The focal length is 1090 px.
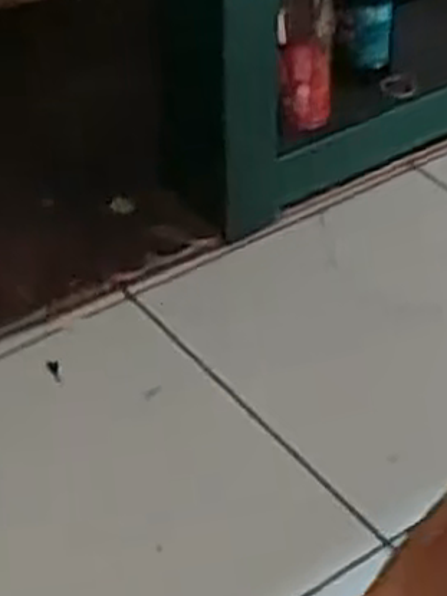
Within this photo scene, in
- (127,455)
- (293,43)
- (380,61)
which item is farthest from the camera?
(380,61)

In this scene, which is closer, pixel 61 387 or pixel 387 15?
pixel 61 387

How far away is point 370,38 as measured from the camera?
0.899 meters

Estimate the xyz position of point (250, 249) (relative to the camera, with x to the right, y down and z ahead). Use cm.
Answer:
(2.2, -3.9, 88.2)

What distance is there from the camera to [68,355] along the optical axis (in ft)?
2.588

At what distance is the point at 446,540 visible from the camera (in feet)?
1.370

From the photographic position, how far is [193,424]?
2.505 feet

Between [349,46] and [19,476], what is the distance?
1.434 ft

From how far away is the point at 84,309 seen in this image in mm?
820

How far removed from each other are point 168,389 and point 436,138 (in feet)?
1.171

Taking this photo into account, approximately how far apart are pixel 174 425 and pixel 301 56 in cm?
29.7

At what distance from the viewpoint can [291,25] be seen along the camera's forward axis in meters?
0.846

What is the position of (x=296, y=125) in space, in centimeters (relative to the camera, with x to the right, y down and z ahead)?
(5.8, -13.6, 86.8)

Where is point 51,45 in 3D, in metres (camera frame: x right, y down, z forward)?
(-0.154, -0.227, 0.998)

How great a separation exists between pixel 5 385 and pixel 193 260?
0.186 m

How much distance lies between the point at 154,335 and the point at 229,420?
0.312 ft

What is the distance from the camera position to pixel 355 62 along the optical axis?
0.910m

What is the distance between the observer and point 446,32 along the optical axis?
3.434 feet

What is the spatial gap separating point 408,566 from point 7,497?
1.212ft

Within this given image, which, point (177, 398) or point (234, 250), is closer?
point (177, 398)

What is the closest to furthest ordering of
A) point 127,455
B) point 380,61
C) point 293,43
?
point 127,455 → point 293,43 → point 380,61

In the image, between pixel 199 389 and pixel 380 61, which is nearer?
pixel 199 389

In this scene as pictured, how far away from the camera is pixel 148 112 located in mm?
1153
